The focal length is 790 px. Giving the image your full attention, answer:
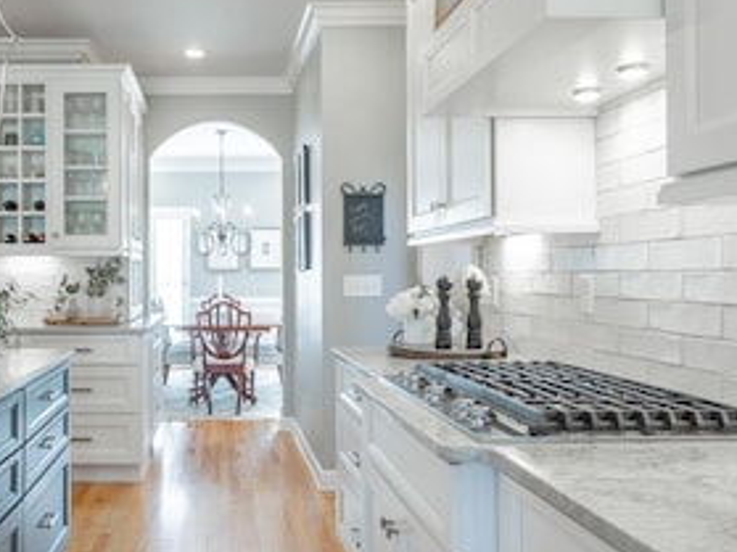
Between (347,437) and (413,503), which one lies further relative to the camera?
(347,437)

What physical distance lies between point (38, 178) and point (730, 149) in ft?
13.6

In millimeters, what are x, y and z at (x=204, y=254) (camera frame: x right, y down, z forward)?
(-2182, -277, 10124)

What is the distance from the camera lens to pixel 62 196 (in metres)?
4.54

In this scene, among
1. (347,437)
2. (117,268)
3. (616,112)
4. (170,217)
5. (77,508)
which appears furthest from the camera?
(170,217)

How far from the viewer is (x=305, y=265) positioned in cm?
520

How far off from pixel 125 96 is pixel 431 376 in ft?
11.1

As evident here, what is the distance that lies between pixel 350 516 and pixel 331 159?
7.58ft

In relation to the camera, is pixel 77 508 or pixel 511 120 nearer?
pixel 511 120

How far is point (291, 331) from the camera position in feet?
19.7

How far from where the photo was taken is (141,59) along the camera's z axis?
17.4 feet

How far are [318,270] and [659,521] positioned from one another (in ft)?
12.0

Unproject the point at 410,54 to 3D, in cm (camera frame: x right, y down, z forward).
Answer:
(13, -83, 307)

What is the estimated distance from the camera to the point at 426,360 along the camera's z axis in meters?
2.72

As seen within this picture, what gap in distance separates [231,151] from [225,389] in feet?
10.6

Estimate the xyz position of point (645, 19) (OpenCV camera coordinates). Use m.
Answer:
(0.47, -0.46, 1.54)

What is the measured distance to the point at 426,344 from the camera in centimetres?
291

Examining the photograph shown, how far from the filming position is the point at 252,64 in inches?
220

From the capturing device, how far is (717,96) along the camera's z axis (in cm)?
133

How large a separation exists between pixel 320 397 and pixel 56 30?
272cm

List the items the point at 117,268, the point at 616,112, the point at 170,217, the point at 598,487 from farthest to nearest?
the point at 170,217, the point at 117,268, the point at 616,112, the point at 598,487

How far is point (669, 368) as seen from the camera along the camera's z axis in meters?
2.03
